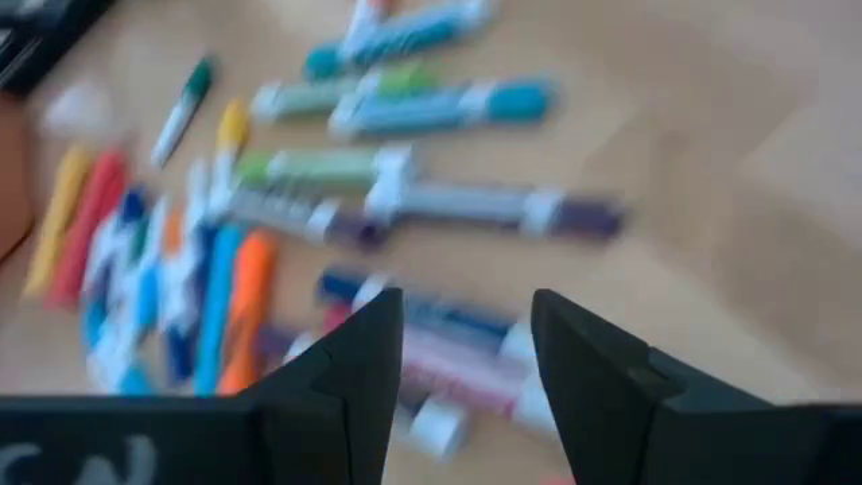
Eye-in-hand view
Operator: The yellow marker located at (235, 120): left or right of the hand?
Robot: left
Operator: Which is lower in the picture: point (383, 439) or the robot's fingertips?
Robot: point (383, 439)
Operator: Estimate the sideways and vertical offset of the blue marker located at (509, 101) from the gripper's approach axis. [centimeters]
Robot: right by 2.9; up by 4.4
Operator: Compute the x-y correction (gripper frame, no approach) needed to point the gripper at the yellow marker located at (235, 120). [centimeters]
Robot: left by 14.9; up by 2.6
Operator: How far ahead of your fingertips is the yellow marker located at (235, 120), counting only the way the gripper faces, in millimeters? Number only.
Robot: 224
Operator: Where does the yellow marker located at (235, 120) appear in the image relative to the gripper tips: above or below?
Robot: above
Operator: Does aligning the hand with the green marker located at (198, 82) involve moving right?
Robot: no
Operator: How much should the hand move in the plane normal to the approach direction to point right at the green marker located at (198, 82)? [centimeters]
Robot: left by 19.1; up by 5.2
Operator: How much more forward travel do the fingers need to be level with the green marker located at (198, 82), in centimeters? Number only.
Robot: 26.3
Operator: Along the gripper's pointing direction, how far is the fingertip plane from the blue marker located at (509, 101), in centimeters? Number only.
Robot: 13.1
